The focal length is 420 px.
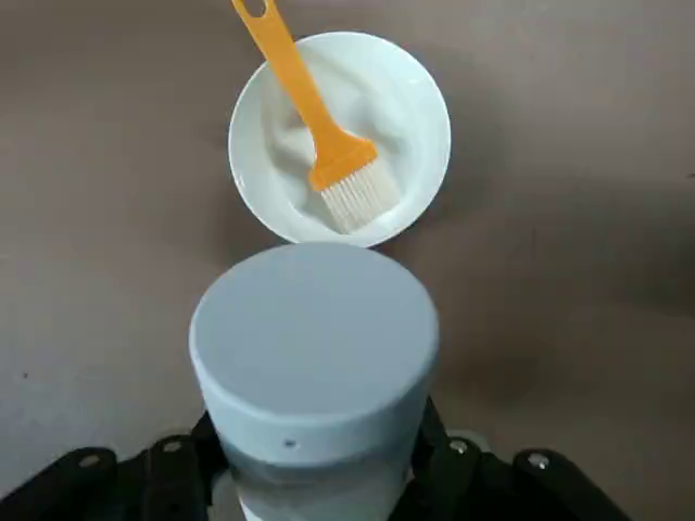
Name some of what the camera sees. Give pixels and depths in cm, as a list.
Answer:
- oil brush (294, 87): 22.7 cm
- bowl (255, 140): 23.6 cm

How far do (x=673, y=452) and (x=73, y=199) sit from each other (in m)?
0.410

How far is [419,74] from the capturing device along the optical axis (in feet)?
0.726

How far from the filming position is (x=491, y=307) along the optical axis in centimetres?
25.9

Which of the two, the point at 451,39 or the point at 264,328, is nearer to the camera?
the point at 264,328

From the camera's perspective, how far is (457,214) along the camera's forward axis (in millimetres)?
262

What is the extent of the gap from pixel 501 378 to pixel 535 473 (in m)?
0.173

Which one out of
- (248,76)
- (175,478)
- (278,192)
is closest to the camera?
(175,478)

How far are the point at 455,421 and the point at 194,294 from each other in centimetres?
18.2

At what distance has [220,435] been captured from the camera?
0.325 ft

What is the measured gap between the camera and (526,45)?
0.264m

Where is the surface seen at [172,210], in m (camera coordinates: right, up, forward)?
(-0.116, 0.037, 0.274)

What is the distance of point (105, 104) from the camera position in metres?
0.280

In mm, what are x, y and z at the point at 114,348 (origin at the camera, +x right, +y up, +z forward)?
(-153, -54, 273)

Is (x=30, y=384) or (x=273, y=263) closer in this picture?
(x=273, y=263)

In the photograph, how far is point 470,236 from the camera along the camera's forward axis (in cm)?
26.2

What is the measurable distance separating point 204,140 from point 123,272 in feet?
0.334

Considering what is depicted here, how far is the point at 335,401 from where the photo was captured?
8.2cm
